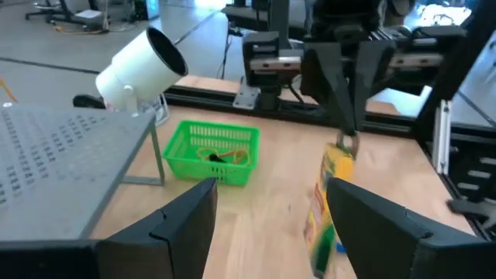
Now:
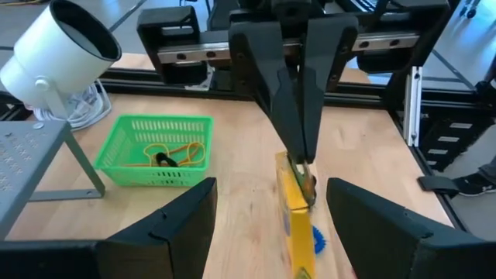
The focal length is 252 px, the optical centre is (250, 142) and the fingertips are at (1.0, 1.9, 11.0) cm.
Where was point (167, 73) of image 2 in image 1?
[250, 78]
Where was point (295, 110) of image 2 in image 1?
[348, 100]
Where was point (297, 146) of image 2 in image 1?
[349, 121]
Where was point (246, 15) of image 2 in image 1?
[315, 39]
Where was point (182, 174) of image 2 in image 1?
[233, 172]
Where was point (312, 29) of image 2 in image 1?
[362, 47]
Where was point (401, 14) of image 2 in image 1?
[428, 40]
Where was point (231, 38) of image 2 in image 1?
[306, 51]
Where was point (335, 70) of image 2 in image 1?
[377, 78]
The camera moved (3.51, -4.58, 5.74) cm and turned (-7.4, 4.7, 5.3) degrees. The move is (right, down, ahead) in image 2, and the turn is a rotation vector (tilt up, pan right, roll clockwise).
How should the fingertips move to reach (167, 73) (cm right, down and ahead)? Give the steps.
Match in image 1: (250, 78)
Lens distortion: small
With the camera's turn undone = (250, 78) rotated by (7.4, -4.7, -5.3) degrees = (221, 43)
Disparity in x = 221 - 167 = 54 px
Pixels from centre = 221 - 250 = -29 px
Depth = (focal length · move right - pixels from centre · move ahead) / disparity = (252 · 3.51 - (-29) · 5.74) / 54 = (884.52 - (-166.46)) / 54 = 1050.98 / 54 = 19.5 cm
Right of the camera = (x - centre x) · depth / focal length = (167 - 250) · 19.5 / 252 = -6.4 cm
Down from the camera = (y - centre y) · depth / focal length = (73 - 142) · 19.5 / 252 = -5.3 cm
From the fingertips = (right, down, depth) - fingertips = (-6.4, -5.3, 19.5) - (1.0, 1.9, 11.0) = (-7.4, -7.2, 8.5) cm
Would the fingertips close on that exact spot? no
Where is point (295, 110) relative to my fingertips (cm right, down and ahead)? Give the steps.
Match in image 1: (348, 100)
Lens distortion: small
With the camera's turn undone = (348, 100) rotated by (7.4, -4.7, -5.3) degrees = (322, 59)
Disparity in y = 59 - 110 = -51 px
Pixels from centre = 59 - 142 = -83 px
Depth = (focal length · move down - pixels from centre · move ahead) / disparity = (252 · (-4.58) - (-83) · 5.74) / (-51) = (-1154.16 - (-476.42)) / (-51) = -677.74 / (-51) = 13.3 cm
Right of the camera = (x - centre x) · depth / focal length = (295 - 250) · 13.3 / 252 = 2.4 cm
Down from the camera = (y - centre y) · depth / focal length = (110 - 142) · 13.3 / 252 = -1.7 cm
From the fingertips = (right, down, depth) - fingertips = (2.4, -1.7, 13.3) - (1.0, 1.9, 11.0) = (1.4, -3.6, 2.3) cm
Would the fingertips close on that exact spot? no
